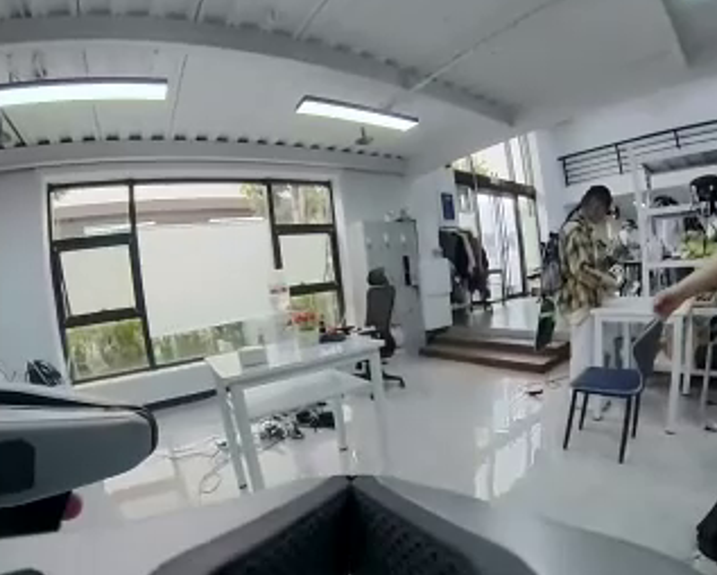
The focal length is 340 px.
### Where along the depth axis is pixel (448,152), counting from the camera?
4545 millimetres

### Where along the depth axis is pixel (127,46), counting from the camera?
1647 millimetres

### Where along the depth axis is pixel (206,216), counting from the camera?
4010 millimetres

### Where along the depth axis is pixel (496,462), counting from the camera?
1738 millimetres

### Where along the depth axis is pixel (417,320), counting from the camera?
4755 millimetres

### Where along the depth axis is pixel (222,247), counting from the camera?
4090 millimetres

